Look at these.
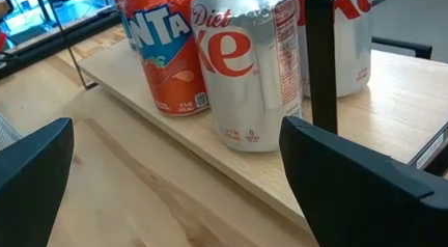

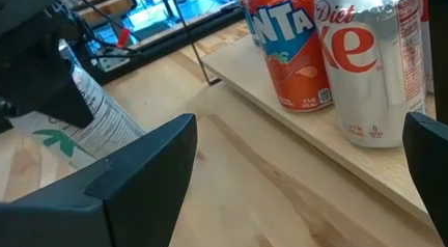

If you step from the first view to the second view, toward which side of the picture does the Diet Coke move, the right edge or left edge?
right edge
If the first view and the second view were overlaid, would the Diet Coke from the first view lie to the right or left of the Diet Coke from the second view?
left
